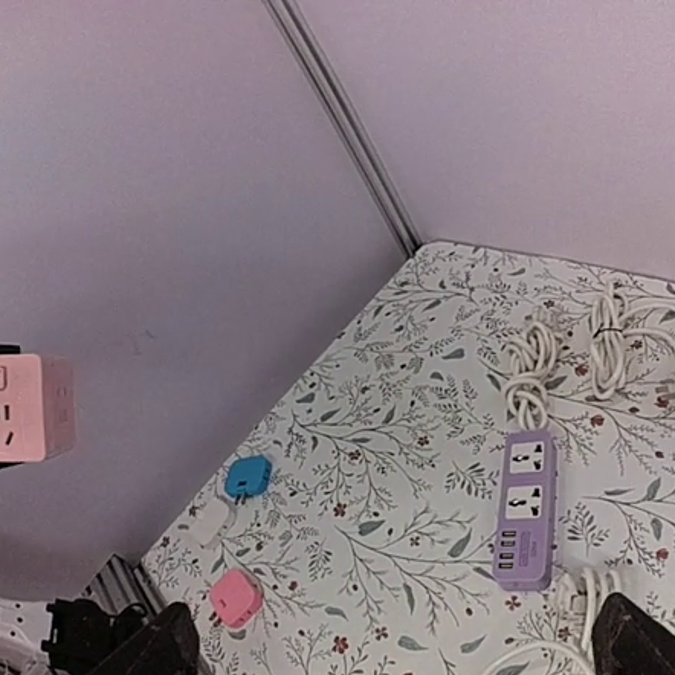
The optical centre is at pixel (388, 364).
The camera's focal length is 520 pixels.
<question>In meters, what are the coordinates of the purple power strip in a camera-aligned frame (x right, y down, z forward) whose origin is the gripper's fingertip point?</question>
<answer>(0.128, 0.078, 0.368)</answer>
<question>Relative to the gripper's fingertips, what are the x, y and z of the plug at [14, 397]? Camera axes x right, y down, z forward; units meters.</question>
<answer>(-0.201, -0.034, 0.136)</answer>
